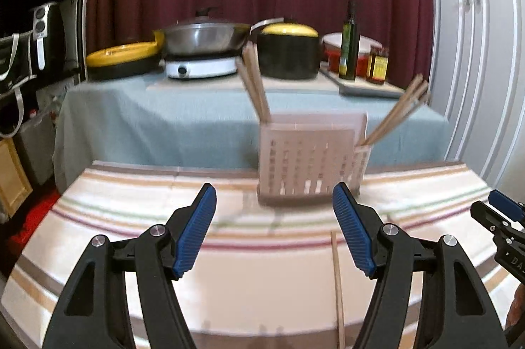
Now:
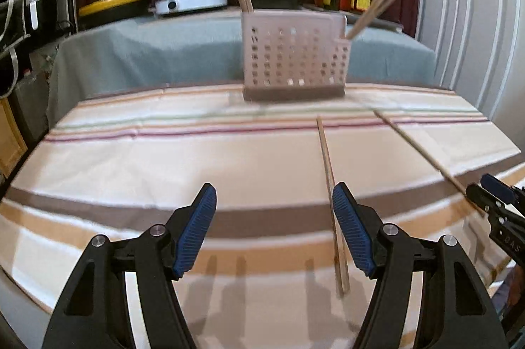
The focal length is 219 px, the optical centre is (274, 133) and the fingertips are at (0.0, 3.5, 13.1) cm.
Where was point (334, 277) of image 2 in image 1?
out of view
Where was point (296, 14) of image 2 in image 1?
[316, 127]
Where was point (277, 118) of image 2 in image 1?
[291, 232]
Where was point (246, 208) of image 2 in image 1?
[260, 335]
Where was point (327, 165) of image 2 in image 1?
[338, 290]
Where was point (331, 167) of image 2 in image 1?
[341, 292]
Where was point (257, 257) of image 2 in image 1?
out of view
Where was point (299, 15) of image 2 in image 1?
[321, 128]
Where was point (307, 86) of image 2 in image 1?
[324, 193]
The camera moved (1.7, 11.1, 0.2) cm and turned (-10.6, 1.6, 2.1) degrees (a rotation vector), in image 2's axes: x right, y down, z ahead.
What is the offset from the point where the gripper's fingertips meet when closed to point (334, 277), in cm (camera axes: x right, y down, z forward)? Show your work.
Same point in image 1: out of view, so can't triangulate
Depth by eye ≈ 13.6 cm
Right of the camera ≈ 4.6 cm
Down from the camera ≈ 11.1 cm
From the fingertips = (right, down, depth) - fingertips = (4.6, 11.1, 13.6) - (0.0, 3.5, 13.1) = (4.6, 7.6, 0.5) cm
Would closing now pinch that exact spot? no
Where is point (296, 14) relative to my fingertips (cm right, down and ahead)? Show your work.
Same point in image 1: (316, 127)
Lens distortion: too large to triangulate
Depth by eye ≈ 28.9 cm
Right of the camera ≈ 3.1 cm
Down from the camera ≈ -17.6 cm
From the fingertips = (right, down, depth) - fingertips = (3.1, -17.6, 28.9) - (0.0, 3.5, 13.1) = (3.1, -21.1, 15.8) cm
Would closing now pinch that exact spot? no
